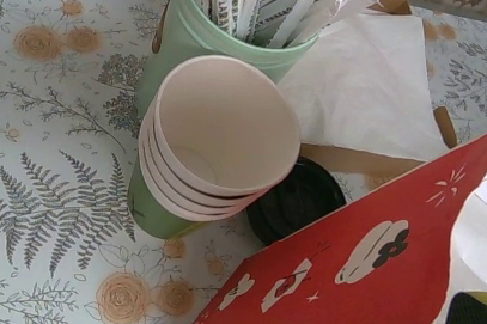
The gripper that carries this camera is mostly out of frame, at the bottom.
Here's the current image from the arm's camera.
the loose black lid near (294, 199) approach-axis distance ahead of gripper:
11.4 inches.
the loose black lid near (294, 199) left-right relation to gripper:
Right.
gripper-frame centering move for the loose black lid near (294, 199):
2.9 inches to the right and 6.1 inches down.
